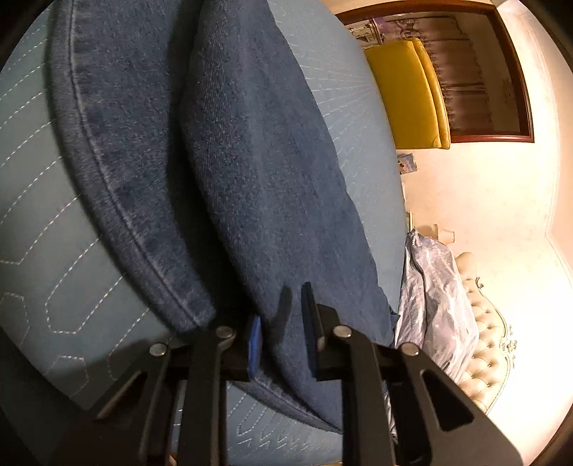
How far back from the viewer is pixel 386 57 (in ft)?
3.408

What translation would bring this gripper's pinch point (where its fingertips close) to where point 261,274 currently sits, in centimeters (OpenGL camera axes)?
(-1.2, 1.7, 2.7)

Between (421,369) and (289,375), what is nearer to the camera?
(421,369)

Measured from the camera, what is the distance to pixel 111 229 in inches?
2.50

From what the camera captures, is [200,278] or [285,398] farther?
[285,398]

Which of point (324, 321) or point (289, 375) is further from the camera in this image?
point (289, 375)

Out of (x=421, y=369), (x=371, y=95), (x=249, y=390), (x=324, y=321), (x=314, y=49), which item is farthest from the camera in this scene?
(x=371, y=95)

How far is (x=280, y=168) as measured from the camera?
0.142m

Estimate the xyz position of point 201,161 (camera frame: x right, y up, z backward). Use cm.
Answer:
(-3.6, 3.1, -8.4)

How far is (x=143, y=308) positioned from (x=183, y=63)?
0.124m

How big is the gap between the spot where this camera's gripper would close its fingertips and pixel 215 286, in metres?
0.045

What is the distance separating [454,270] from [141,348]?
1.745 metres

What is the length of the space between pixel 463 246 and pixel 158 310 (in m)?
3.150

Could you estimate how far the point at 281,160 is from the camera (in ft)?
0.472

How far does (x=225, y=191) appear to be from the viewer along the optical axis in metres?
0.090

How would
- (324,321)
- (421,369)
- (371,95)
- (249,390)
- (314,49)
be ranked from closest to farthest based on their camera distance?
(421,369) < (324,321) < (249,390) < (314,49) < (371,95)

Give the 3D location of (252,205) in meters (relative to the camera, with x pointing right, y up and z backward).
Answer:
(-0.015, 0.014, -0.097)

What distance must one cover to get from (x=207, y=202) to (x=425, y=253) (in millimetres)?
1669

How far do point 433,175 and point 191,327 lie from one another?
103.78 inches

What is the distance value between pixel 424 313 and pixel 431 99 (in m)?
1.379

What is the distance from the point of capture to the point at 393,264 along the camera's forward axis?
754 millimetres

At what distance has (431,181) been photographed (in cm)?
205.5

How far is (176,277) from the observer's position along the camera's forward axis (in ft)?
0.283

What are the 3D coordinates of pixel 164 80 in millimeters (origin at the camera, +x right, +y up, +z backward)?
(-60, 76, -76)

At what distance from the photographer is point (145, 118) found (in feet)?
0.236

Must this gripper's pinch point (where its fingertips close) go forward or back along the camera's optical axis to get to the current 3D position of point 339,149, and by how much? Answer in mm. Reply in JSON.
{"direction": "forward", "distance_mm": 161}

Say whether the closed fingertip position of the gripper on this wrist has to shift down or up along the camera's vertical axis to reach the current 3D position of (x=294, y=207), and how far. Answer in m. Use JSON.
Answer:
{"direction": "up", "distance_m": 0.054}
